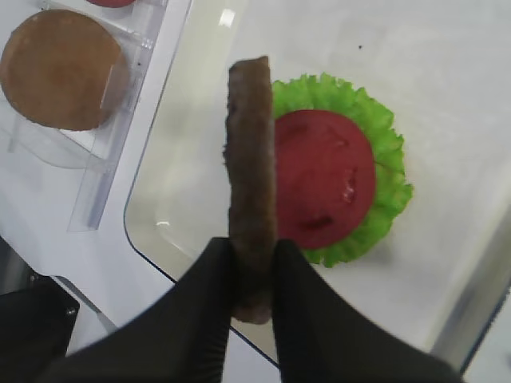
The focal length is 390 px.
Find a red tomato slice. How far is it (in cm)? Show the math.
Pixel: (325, 159)
Edges: (324, 111), (327, 245)
Span in the image = √((327 − 324)² + (245 − 111)²) = 134 px
True span ≈ 7.8 cm
Distance = focal length × true span / span in the image = 390 × 7.8 / 134 = 22.7 cm
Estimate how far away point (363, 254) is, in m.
0.226
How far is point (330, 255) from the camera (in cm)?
23.0
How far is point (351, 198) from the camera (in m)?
0.217
